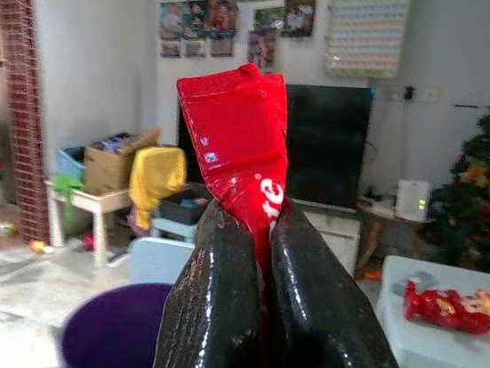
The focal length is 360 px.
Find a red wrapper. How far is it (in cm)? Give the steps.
Location: (242, 141)
Opposite edges: (204, 181), (288, 162)
Size in the image = √((288 - 204)² + (181 - 162)²) = 86 px
Real size ≈ 2.3 cm
Distance = focal length × real size / size in the image = 360 × 2.3 / 86 = 9.6 cm
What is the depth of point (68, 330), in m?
0.59
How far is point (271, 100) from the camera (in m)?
0.10
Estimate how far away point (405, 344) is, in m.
0.78
